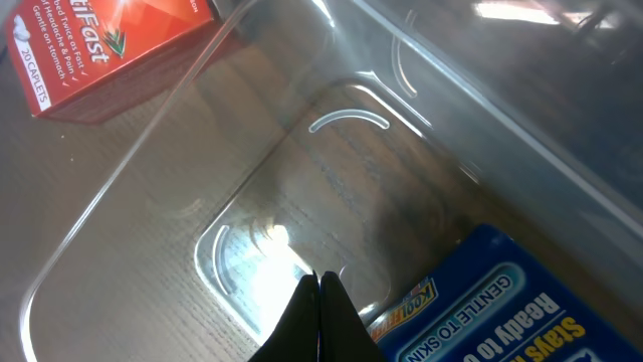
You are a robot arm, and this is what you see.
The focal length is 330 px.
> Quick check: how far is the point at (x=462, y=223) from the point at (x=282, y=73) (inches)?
3.6
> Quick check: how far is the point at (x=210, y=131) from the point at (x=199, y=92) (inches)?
0.7
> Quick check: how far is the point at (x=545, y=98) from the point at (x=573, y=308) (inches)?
2.7
